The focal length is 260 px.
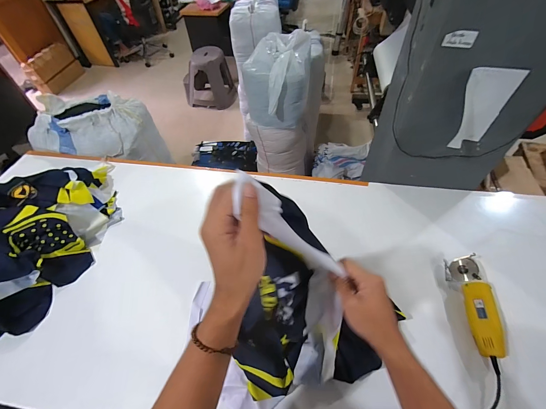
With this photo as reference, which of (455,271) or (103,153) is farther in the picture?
(103,153)

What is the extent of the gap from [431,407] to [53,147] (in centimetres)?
141.2

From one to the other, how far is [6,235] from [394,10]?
94.60 inches

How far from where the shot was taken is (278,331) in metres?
0.637

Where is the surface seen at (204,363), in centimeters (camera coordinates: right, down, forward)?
(-7.8, 18.0, 29.6)

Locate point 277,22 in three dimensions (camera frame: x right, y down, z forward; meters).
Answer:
(0.028, -1.191, 1.710)

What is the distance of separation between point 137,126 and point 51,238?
0.536 meters

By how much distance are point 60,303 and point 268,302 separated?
0.668 metres

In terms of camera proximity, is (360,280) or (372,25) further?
(372,25)

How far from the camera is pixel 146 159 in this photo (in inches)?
45.94

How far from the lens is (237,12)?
1574mm

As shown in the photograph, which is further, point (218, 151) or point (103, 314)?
point (218, 151)

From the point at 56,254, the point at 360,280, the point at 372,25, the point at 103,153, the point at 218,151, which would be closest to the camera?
the point at 360,280

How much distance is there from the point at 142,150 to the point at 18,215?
50.1 cm

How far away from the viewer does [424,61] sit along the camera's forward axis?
65.6 cm

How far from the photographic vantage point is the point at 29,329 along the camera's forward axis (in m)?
0.700

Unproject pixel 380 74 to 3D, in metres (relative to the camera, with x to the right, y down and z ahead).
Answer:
(0.747, -0.905, 1.826)

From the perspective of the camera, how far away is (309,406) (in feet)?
1.902

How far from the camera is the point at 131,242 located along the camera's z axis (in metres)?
0.868

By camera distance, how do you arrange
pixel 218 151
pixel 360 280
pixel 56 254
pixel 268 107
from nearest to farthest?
pixel 360 280, pixel 56 254, pixel 268 107, pixel 218 151

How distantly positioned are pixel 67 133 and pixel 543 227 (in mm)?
1702

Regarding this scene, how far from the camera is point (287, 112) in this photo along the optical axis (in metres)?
1.344

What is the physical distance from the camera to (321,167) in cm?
171.7
